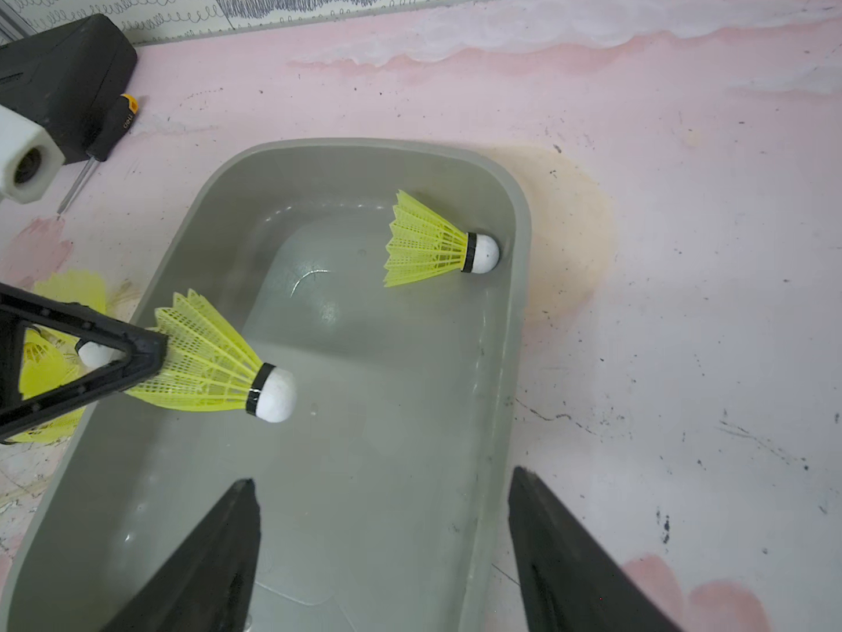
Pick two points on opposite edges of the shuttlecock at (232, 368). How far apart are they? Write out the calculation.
Physical span ≈ 6.6 cm
Opposite edges: (167, 345), (295, 392)
Apparent span = √((295 - 167)² + (392 - 345)²) = 136 px
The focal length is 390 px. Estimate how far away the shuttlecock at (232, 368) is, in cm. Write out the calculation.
Distance = focal length × physical span / apparent span = 390 × 6.6 / 136 = 18.9 cm
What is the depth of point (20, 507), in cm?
31.2
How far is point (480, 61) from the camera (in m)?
0.377
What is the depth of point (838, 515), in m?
0.189
